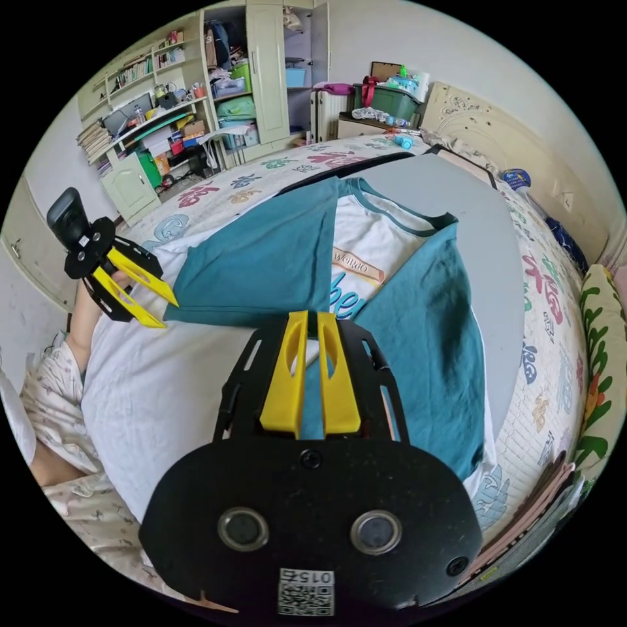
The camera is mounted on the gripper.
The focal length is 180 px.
Looking through the camera, point (386, 285) is about 23.2 cm away.
Comparing point (319, 485) and point (430, 309), the smaller distance from the camera belongs to point (319, 485).
Measured from the camera, the closer of point (192, 410) and point (440, 316) is point (192, 410).
